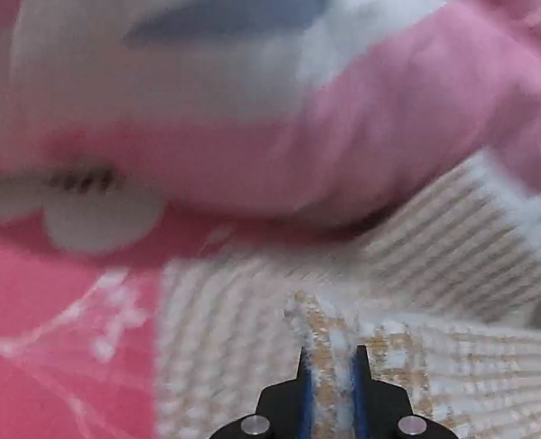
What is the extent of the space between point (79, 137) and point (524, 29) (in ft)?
0.978

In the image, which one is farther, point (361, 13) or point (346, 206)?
point (346, 206)

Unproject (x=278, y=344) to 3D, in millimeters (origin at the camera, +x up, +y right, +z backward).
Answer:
(-65, 3, -181)

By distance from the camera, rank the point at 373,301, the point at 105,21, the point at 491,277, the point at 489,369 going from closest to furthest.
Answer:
the point at 105,21, the point at 489,369, the point at 491,277, the point at 373,301

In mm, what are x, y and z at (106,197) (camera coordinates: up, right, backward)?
(20, -128, -261)

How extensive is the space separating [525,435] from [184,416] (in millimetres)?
180

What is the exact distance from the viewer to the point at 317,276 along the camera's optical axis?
223 mm

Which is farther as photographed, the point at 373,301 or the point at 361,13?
the point at 373,301

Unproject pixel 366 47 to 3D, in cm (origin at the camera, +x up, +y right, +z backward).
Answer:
(8.8, 4.4, -16.3)

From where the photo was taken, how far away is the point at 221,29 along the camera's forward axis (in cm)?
14.2

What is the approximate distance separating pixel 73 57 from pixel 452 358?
0.231 m

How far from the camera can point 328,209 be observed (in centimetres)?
21.6

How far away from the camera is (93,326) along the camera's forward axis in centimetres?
19.7

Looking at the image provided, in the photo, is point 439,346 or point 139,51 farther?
point 439,346

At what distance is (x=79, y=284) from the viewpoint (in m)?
0.214

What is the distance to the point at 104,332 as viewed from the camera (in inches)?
7.71

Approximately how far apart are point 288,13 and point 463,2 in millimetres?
131

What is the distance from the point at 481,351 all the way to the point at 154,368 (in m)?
0.184

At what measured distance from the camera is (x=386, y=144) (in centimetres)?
18.4

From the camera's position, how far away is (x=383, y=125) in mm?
178

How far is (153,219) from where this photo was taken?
256mm

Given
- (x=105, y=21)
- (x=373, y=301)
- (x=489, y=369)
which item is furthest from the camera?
(x=373, y=301)

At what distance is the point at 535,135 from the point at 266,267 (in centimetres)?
19.8
